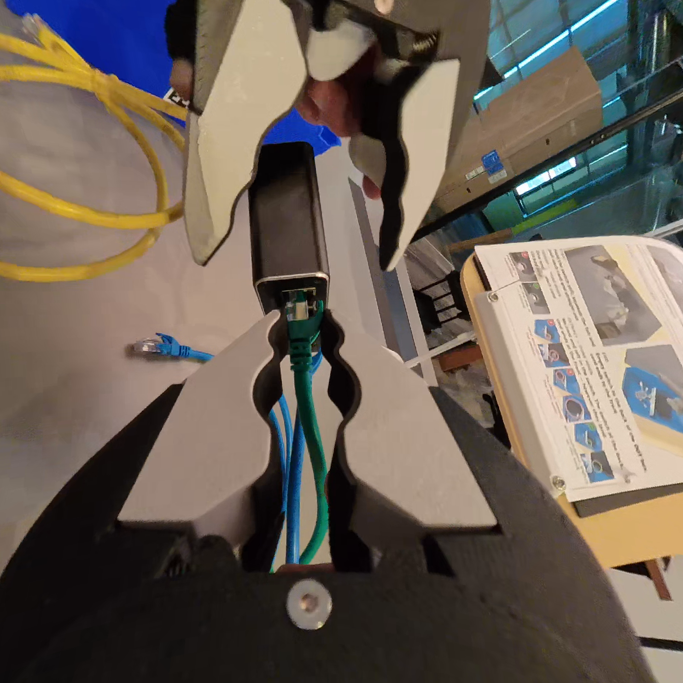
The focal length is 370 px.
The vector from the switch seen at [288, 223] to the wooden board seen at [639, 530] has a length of 43.4 cm.
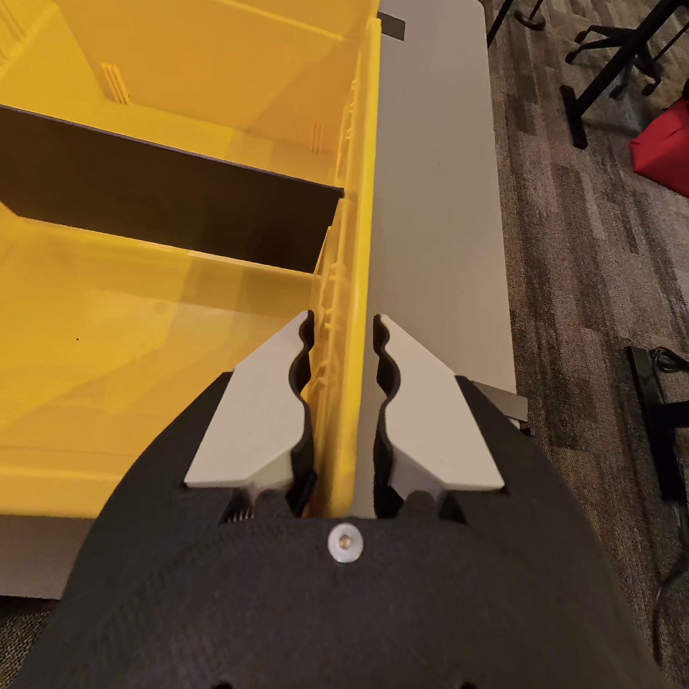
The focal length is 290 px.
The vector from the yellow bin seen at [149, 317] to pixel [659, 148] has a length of 257.3 cm.
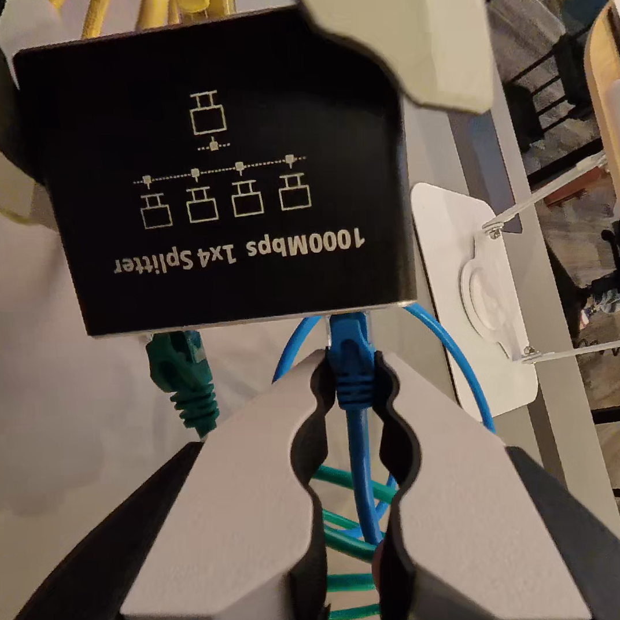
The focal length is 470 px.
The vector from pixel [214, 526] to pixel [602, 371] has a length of 319.1 cm.
